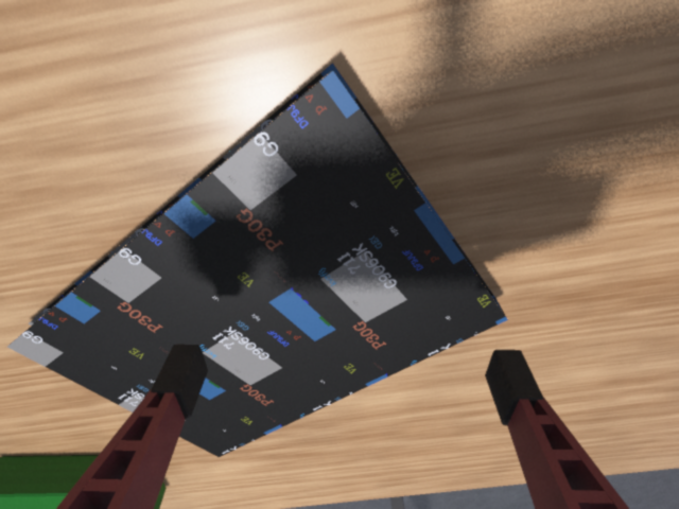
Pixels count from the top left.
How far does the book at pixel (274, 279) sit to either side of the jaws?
left 2.9 centimeters

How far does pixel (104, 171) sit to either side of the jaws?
left 9.2 centimeters

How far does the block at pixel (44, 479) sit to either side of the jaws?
left 19.3 centimeters

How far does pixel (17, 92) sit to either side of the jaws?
left 11.1 centimeters

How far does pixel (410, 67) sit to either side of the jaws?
right 2.0 centimeters

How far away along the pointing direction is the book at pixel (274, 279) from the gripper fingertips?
3.5 centimeters

